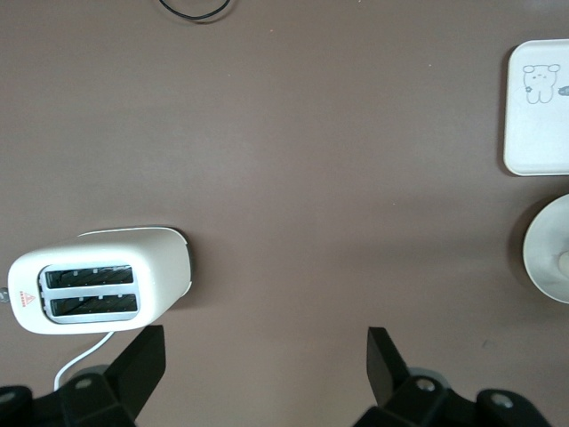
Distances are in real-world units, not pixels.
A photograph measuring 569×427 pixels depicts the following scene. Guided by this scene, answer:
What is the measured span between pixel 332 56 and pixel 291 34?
0.259 feet

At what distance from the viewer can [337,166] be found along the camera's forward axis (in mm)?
605

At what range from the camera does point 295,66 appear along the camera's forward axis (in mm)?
588

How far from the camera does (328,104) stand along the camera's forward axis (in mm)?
593

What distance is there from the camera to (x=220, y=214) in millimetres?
622

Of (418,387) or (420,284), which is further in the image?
(420,284)

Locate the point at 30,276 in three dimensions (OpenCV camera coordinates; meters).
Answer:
(-0.362, 0.083, 0.481)

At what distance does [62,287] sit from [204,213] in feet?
0.800

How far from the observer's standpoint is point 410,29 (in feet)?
1.885

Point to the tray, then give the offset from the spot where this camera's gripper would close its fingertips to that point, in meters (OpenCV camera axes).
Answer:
(538, 107), offset (0.433, -0.248, 0.411)

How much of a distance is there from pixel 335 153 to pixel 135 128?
1.171ft

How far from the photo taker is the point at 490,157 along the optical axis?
59.4 centimetres

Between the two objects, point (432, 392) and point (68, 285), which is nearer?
point (432, 392)

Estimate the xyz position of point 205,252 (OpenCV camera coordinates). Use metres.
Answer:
(-0.149, 0.064, 0.631)

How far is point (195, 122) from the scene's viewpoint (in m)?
0.604

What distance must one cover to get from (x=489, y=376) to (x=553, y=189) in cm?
36.1

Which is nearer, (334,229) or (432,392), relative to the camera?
(432,392)

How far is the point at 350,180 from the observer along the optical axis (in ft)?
1.992
